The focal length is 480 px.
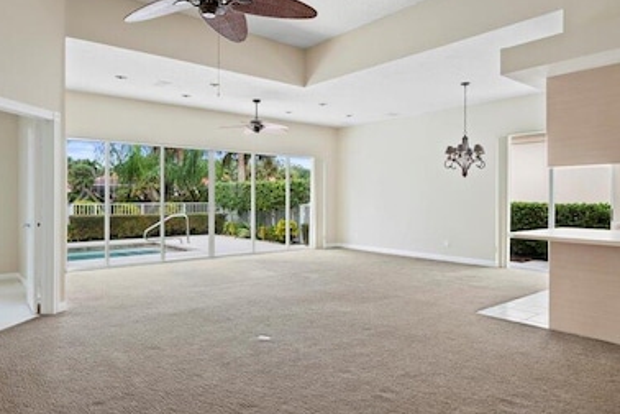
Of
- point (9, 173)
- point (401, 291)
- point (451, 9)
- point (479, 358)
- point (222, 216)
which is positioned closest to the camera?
point (479, 358)

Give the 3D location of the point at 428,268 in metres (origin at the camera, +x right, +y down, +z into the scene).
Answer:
(2.14, 1.09, 8.47)

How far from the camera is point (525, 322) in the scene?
485 centimetres

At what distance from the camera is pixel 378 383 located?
10.8 feet

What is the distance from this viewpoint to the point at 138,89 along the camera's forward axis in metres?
8.00

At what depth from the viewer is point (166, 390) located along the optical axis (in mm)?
3251

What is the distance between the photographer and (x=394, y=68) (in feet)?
20.8

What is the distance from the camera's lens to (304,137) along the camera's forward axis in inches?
443

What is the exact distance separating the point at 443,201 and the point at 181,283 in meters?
5.34

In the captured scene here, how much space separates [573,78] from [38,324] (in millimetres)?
5792

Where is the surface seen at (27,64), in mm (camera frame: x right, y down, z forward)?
(-2772, -1400, 4817)

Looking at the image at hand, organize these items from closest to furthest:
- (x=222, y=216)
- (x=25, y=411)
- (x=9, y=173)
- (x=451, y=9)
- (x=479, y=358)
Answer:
(x=25, y=411) → (x=479, y=358) → (x=451, y=9) → (x=9, y=173) → (x=222, y=216)

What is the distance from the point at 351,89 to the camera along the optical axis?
301 inches

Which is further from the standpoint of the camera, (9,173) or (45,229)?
(9,173)

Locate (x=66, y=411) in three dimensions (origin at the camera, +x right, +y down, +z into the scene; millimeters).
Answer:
(-1448, 1218, 2952)

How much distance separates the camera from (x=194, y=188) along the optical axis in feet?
32.1

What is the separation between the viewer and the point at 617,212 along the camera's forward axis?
6.63 meters

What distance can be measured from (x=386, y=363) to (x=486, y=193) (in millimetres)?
5971

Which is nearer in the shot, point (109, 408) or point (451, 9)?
point (109, 408)

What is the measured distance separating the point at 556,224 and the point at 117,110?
8.21 m

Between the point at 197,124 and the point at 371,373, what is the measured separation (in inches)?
288

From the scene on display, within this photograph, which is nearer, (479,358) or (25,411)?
(25,411)

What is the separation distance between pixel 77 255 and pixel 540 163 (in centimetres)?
893
